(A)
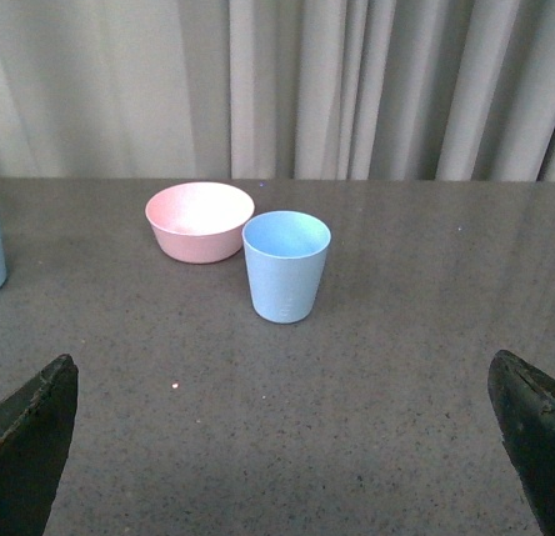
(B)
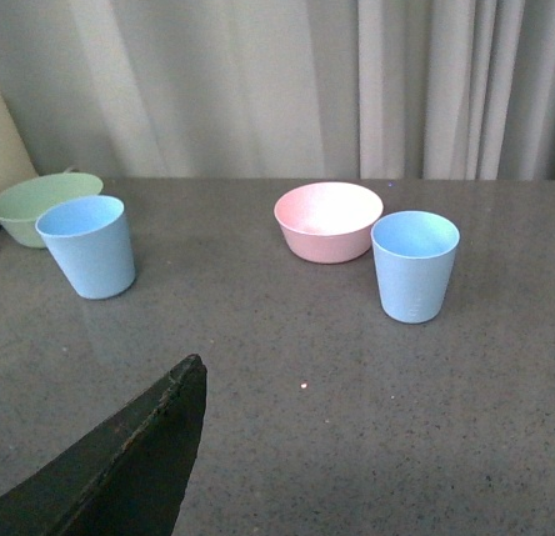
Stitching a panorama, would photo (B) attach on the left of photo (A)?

yes

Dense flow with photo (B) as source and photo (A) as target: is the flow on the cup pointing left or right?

left

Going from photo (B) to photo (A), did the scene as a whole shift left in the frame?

yes

